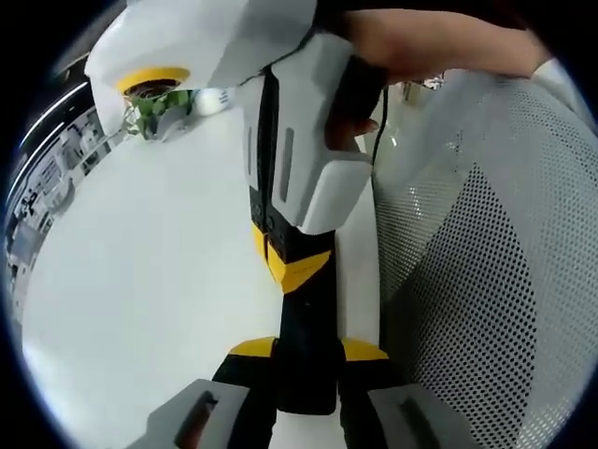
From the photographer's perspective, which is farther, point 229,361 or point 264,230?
point 264,230

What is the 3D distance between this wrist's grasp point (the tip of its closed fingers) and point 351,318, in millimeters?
34

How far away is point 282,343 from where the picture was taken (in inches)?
4.01

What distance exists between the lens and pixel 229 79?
2.48 inches

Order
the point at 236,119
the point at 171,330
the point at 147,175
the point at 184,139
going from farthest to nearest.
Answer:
the point at 236,119 → the point at 184,139 → the point at 147,175 → the point at 171,330

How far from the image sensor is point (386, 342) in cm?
12.3

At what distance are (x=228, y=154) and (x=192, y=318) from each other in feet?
0.84

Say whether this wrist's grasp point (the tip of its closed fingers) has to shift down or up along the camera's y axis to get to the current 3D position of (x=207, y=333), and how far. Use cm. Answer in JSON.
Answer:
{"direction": "down", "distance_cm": 2.0}

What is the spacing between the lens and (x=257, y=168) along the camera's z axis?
0.302 feet

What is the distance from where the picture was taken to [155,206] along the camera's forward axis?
0.700ft

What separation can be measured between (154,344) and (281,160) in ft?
0.57

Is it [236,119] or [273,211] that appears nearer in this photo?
[273,211]

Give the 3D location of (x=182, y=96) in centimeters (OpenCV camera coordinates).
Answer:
(-35.4, -40.0, 35.2)

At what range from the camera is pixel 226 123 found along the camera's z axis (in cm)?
39.0

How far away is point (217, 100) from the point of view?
44.0cm

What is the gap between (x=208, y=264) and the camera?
0.525ft

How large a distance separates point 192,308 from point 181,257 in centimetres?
5.6

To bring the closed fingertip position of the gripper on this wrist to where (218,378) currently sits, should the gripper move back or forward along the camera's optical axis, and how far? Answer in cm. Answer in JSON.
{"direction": "back", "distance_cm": 6.3}

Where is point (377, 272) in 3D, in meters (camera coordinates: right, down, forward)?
(0.056, 0.026, 0.154)

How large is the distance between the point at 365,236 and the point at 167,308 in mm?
192

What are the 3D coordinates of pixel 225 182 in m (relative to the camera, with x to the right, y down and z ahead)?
(-0.109, -0.075, 0.232)

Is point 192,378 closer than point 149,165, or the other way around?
point 192,378

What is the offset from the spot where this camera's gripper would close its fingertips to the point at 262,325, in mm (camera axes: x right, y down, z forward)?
(-31, 10, 6)

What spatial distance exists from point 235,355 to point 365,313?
0.309 feet

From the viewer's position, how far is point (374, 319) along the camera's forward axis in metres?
0.13

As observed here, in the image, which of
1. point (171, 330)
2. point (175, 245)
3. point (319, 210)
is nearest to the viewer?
point (319, 210)

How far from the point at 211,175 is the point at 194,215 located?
0.08 meters
